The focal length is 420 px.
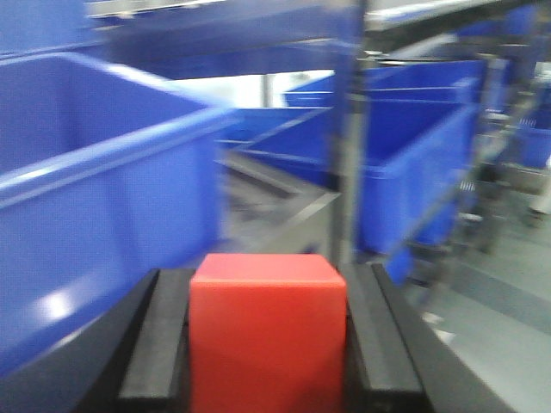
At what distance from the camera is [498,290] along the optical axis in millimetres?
1823

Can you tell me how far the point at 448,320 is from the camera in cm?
169.2

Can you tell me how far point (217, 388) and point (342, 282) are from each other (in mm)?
37

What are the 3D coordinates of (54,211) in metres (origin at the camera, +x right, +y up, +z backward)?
(-0.155, -0.017, -0.313)

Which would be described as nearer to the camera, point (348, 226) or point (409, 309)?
point (409, 309)

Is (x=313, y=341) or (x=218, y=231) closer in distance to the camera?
(x=313, y=341)

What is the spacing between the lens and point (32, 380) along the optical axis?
0.220 ft

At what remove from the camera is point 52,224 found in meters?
0.316

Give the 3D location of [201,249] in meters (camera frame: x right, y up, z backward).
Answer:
(-0.070, -0.066, -0.453)

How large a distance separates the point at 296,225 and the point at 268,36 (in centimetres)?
28.7

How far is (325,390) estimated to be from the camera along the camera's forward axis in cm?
9.8

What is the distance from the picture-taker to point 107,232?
0.357 m

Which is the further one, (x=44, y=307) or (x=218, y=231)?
(x=218, y=231)

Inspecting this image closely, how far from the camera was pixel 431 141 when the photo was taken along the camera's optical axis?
0.868 meters

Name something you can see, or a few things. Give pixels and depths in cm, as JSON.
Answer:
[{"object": "red cube", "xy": [269, 344], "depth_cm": 9.5}]

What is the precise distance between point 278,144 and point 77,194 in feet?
2.519

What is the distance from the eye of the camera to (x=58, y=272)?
33.6cm

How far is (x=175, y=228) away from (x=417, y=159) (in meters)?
0.562
